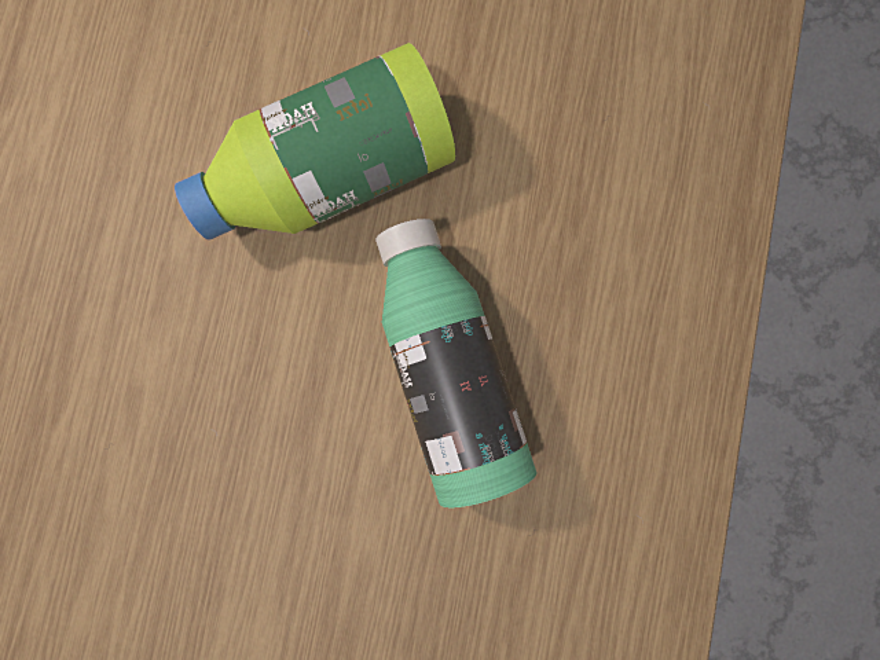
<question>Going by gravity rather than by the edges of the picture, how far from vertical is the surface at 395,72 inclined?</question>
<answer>76 deg</answer>
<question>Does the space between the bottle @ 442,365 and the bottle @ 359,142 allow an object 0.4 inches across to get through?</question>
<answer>yes</answer>
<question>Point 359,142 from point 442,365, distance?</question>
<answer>4.2 inches</answer>
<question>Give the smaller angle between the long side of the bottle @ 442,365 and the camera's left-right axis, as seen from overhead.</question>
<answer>72 deg</answer>
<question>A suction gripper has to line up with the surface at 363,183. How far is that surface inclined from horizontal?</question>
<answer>69 deg</answer>
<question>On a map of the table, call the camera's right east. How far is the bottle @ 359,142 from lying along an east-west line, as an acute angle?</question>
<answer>25 deg</answer>
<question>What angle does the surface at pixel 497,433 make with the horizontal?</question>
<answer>27 deg</answer>
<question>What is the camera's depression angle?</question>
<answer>85 deg</answer>
